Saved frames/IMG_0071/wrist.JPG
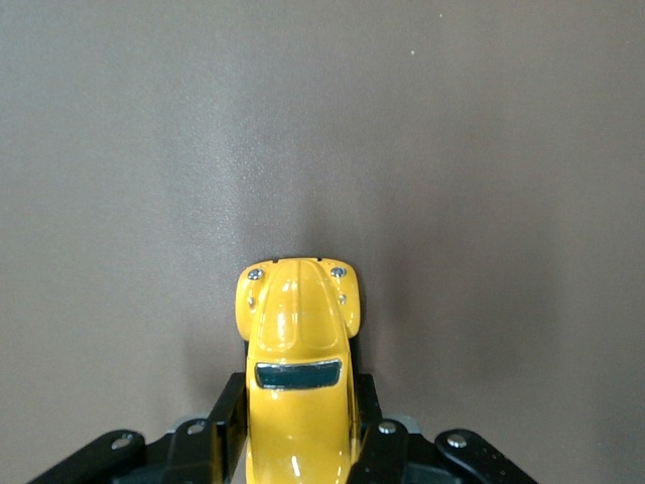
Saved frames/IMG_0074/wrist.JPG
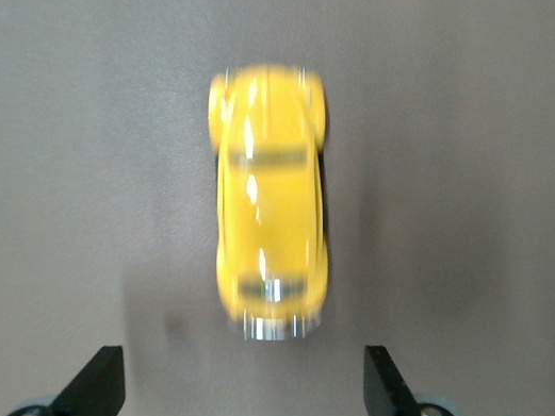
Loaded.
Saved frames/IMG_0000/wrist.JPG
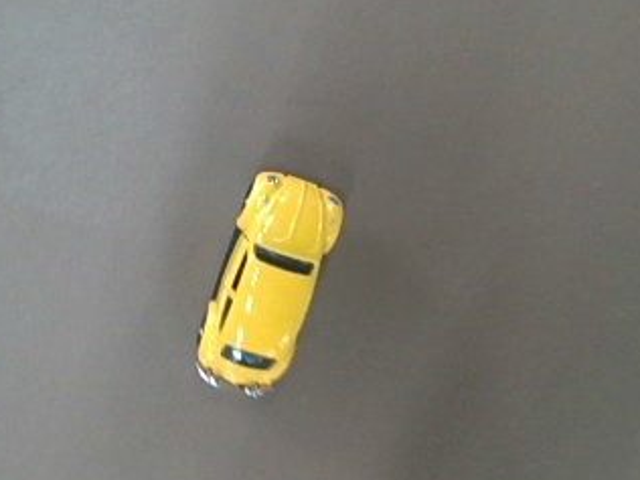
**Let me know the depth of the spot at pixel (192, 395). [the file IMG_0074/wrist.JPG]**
About 18.5 centimetres.

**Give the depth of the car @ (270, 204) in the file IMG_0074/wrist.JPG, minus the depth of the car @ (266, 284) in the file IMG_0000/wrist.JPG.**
-21.7 centimetres.

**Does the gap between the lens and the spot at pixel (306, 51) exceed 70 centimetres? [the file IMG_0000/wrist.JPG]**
No.

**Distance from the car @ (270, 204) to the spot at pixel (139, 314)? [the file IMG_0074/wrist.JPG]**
About 8.2 centimetres.

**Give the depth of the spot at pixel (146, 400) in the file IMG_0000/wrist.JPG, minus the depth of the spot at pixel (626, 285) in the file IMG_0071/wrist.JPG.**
23.8 centimetres.

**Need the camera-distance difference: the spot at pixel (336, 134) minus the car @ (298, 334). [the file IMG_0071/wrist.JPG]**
About 2.4 centimetres.

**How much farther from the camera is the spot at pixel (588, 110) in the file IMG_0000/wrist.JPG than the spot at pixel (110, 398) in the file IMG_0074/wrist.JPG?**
28.3 centimetres.

